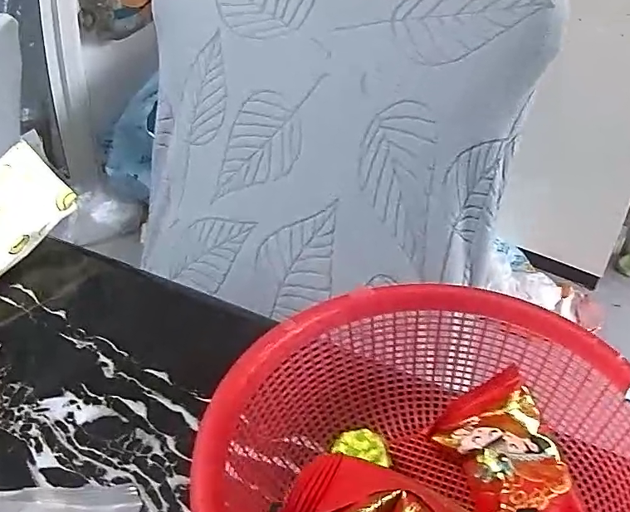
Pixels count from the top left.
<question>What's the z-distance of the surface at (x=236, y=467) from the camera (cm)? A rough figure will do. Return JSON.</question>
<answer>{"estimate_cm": 16}</answer>
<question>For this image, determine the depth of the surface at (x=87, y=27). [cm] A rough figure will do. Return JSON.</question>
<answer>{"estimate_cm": 166}</answer>
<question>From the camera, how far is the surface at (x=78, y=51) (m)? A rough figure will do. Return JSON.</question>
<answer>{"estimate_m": 1.68}</answer>
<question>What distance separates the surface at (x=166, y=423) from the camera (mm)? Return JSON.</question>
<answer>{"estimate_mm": 231}</answer>
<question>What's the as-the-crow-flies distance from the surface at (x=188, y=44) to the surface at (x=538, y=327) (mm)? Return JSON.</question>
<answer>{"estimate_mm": 491}</answer>
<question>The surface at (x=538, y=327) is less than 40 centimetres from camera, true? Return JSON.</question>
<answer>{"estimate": true}</answer>
